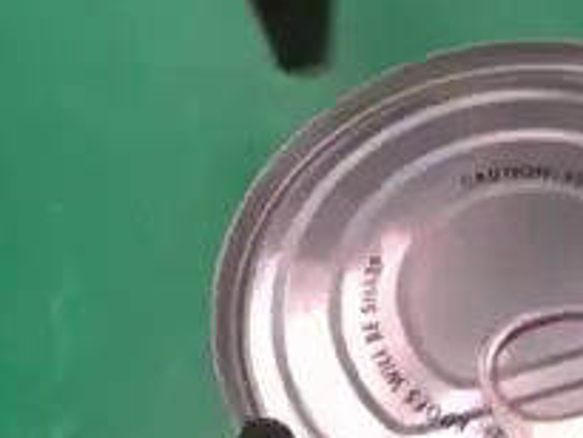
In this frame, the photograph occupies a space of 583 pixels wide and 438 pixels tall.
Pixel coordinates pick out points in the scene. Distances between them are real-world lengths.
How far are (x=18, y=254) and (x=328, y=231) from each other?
0.255 ft

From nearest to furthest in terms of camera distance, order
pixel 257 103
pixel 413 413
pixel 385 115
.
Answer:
pixel 413 413 → pixel 385 115 → pixel 257 103

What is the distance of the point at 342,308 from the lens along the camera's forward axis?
12.4 cm

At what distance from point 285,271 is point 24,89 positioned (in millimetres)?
104

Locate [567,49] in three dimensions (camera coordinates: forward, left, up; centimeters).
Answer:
(13.2, -4.0, 2.5)

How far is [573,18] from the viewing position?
0.621ft

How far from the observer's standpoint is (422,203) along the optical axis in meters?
0.13

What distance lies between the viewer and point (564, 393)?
11.0 centimetres

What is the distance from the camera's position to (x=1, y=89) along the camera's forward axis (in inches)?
8.35

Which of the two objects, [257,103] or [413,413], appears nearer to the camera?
[413,413]

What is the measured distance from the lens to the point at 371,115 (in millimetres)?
136

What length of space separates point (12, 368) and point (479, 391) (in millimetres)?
91

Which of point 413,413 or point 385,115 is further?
point 385,115

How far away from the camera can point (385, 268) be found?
126mm

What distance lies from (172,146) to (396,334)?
8.6cm

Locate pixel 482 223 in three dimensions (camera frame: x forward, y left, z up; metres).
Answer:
(0.125, -0.026, -0.001)

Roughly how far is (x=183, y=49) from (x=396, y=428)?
0.387 ft

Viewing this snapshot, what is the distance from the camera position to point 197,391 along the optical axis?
0.16 metres

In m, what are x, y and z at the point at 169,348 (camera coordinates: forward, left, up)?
(0.165, 0.020, -0.023)

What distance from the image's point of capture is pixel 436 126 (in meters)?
0.13

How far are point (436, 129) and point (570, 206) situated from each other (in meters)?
0.02

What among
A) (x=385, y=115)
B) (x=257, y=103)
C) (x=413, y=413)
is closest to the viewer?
(x=413, y=413)
